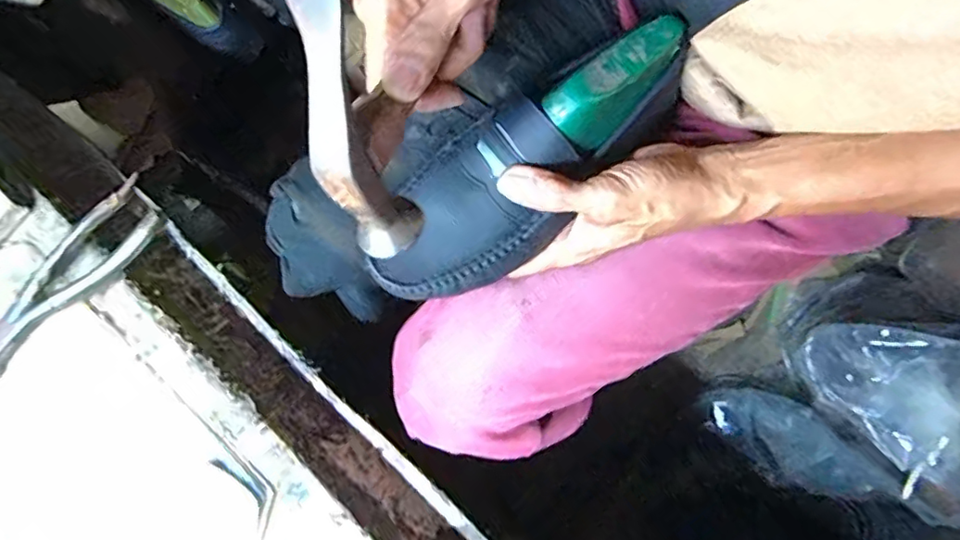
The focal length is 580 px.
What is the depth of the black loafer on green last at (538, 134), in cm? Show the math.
Endpoints: (394, 297), (674, 16)
Actual span ~ 27.2 cm
Span in the image = sqrt((674 - 394)**2 + (297 - 16)**2) = 397 px
Depth = focal length * actual span / span in the image = 580 * 27.2 / 397 = 39.7 cm
